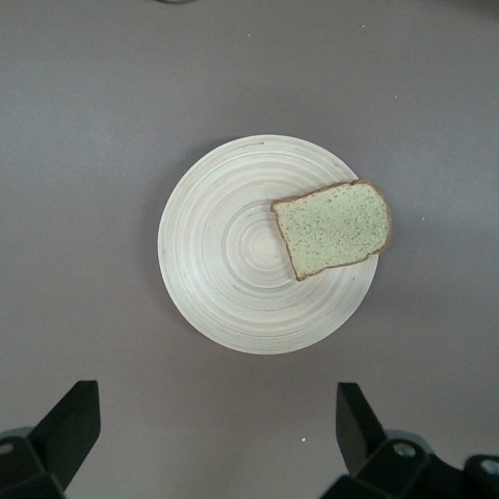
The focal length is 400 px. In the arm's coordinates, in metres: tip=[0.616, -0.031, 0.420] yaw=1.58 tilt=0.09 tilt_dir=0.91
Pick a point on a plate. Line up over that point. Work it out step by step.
Plate: at (220, 269)
Where the gripper would land: (216, 257)
Error right in the picture ≈ 0.007 m
Error up in the picture ≈ -0.018 m
Picture right, in the arm's axes = (cos(yaw), sin(yaw)) = (cos(1.58), sin(1.58)) = (-0.009, 1.000)
Picture up, in the arm's axes = (-sin(yaw), cos(yaw)) = (-1.000, -0.009)
Move = error right × picture right + error up × picture up = 0.007 × (-0.009, 1.000) + (-0.018) × (-1.000, -0.009) = (0.018, 0.007) m
Target = tip + move = (0.616, -0.031) + (0.018, 0.007) = (0.634, -0.024) m
Distance to move = √(0.018² + 0.007²) = 0.019 m
Lined up already (within 0.02 m)? 0.019 < 0.02, so yes
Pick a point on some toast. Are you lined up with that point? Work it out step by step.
Toast: at (335, 227)
Where the gripper would land: (216, 257)
Error right in the picture ≈ 0.160 m
Error up in the picture ≈ 0.041 m
Picture right, in the arm's axes = (cos(yaw), sin(yaw)) = (cos(1.58), sin(1.58)) = (-0.009, 1.000)
Picture up, in the arm's axes = (-sin(yaw), cos(yaw)) = (-1.000, -0.009)
Move = error right × picture right + error up × picture up = 0.160 × (-0.009, 1.000) + 0.041 × (-1.000, -0.009) = (-0.042, 0.160) m
Target = tip + move = (0.616, -0.031) + (-0.042, 0.160) = (0.574, 0.129) m
Distance to move = √((-0.042)² + 0.160²) = 0.165 m
Lined up (within 0.02 m)? 0.165 ≥ 0.02, so no
